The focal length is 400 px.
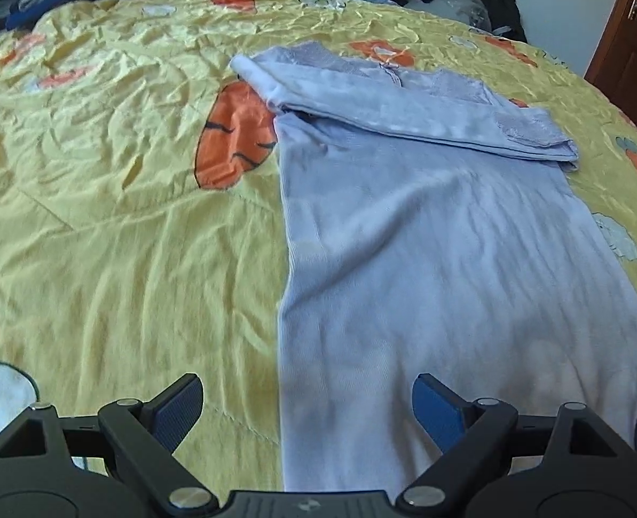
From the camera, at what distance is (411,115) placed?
1.207 feet

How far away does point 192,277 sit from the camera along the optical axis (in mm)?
216

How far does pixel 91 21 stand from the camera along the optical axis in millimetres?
496

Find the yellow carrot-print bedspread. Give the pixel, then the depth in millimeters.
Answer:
(99, 196), 243 millimeters

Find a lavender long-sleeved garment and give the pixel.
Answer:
(419, 250)

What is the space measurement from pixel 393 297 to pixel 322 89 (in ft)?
0.763

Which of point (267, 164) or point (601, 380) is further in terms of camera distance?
point (267, 164)

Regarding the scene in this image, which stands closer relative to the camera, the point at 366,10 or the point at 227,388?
the point at 227,388

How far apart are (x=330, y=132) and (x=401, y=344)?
0.204 m

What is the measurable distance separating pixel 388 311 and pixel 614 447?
0.156 meters

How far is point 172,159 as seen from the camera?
0.917 ft

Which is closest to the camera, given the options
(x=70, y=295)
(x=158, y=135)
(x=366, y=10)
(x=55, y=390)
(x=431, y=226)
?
(x=55, y=390)

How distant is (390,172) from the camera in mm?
304

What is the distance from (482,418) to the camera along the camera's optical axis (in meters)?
0.084

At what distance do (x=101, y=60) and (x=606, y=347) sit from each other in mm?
593

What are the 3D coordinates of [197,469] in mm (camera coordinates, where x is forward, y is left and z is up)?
(151, 53, -91)

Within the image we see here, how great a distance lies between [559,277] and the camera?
0.259 metres

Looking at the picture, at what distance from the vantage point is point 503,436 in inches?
2.96

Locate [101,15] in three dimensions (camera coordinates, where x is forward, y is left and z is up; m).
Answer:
(0.540, 0.382, 0.445)
